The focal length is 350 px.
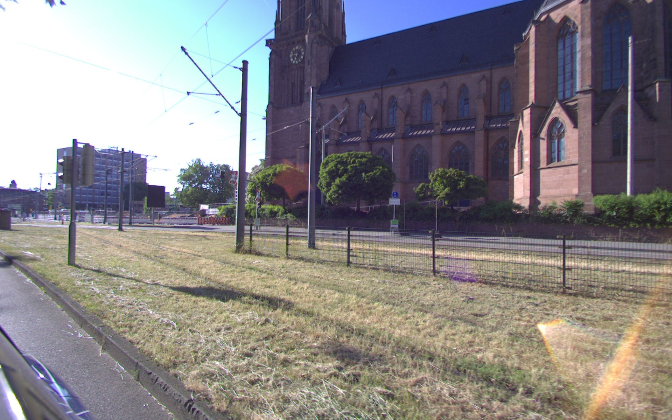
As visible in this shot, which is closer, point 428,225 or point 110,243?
point 110,243

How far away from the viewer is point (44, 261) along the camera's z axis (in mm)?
9541

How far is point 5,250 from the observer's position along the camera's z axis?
12.0m

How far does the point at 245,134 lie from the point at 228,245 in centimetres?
527

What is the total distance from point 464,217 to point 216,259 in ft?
76.9

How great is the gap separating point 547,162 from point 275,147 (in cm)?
4412

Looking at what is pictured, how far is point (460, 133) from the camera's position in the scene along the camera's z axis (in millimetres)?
43229

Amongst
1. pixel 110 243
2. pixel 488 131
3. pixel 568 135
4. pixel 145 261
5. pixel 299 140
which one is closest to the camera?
pixel 145 261

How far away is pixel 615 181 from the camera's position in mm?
27475

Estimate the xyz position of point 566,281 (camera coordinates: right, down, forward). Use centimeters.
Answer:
(553, 165, 819)

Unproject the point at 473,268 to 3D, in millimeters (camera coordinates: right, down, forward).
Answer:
(4056, 1658, 9967)

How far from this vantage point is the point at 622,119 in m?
27.6

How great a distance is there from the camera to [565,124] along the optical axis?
29868 mm

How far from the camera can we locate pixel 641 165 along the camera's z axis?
26.8 m

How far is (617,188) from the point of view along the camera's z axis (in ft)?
89.9

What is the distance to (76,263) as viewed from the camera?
9.25 metres

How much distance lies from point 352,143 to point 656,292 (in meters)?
44.7

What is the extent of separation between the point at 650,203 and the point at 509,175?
16.0m

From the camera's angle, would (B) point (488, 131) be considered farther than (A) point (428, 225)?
Yes

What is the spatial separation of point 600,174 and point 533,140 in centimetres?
633

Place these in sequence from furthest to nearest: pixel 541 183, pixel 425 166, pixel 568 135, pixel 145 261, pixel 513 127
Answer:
pixel 425 166 > pixel 513 127 > pixel 541 183 > pixel 568 135 > pixel 145 261

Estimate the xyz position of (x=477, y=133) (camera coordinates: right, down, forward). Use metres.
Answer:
(17.40, -8.68, 41.32)

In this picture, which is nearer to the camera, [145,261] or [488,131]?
[145,261]
